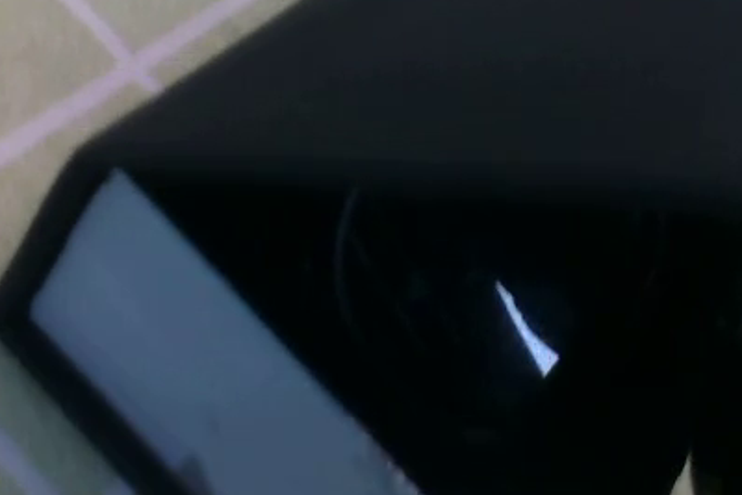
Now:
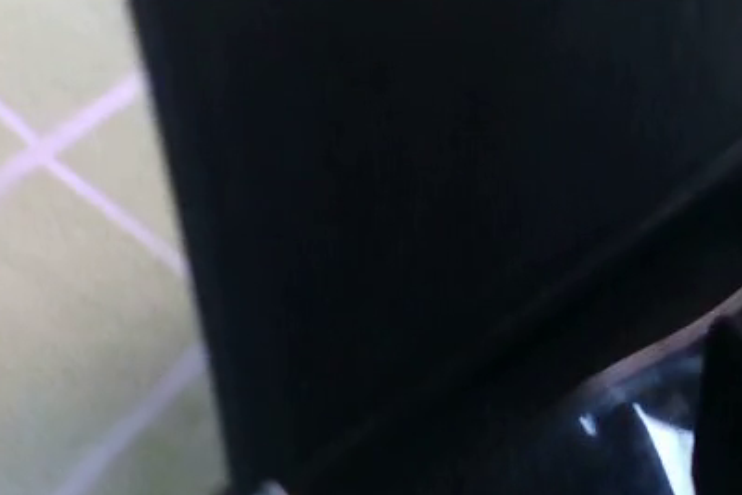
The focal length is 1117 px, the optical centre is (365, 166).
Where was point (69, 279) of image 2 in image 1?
out of view
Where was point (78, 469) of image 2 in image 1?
out of view
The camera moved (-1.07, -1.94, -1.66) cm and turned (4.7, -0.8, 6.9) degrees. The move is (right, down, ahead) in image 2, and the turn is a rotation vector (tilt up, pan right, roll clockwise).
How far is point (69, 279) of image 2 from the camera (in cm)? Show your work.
Match in image 1: out of view, so can't triangulate
Depth by eye ≈ 16.4 cm
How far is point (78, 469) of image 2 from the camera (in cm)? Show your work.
Match in image 1: out of view, so can't triangulate
Depth by eye ≈ 14.7 cm
